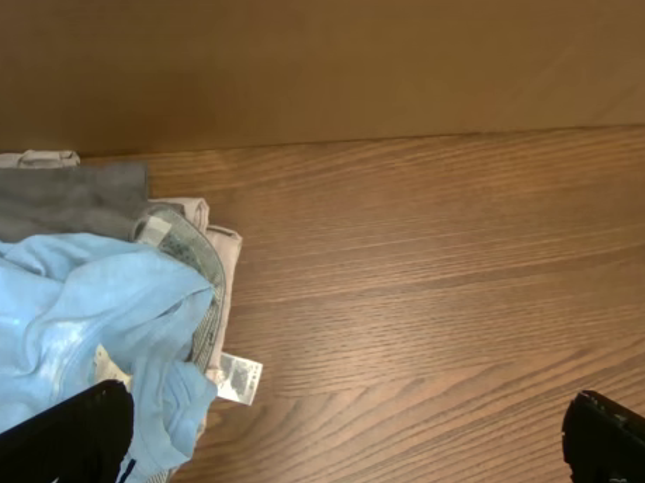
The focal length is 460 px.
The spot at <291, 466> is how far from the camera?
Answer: ~389 millimetres
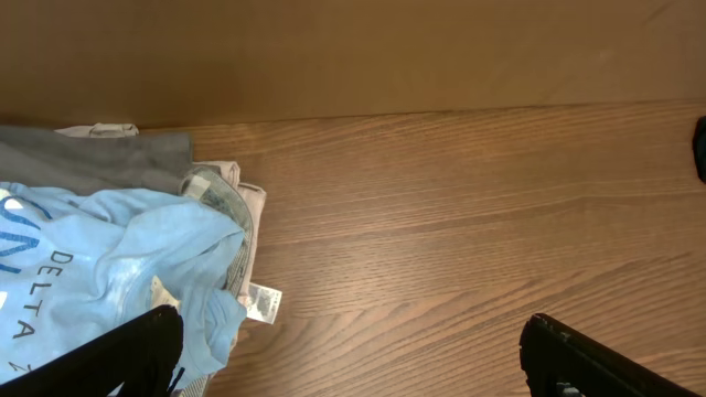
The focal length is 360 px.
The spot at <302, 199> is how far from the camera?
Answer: ~449 millimetres
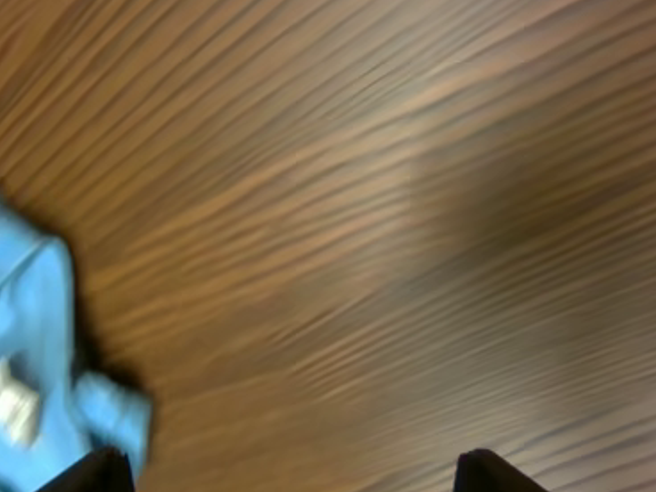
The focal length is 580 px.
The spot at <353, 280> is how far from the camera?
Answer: ~270 millimetres
